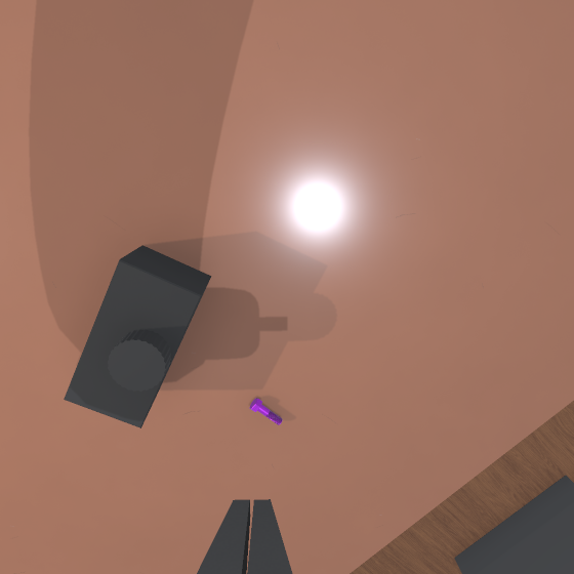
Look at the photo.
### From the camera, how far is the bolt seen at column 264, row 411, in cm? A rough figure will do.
31 centimetres

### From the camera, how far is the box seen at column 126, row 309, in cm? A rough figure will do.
24 centimetres

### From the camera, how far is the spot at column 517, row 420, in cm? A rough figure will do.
34 centimetres

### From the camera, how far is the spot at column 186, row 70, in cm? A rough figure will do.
25 centimetres

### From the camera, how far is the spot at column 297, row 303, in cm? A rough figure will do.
30 centimetres

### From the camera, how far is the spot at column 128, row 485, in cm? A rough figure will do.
33 centimetres

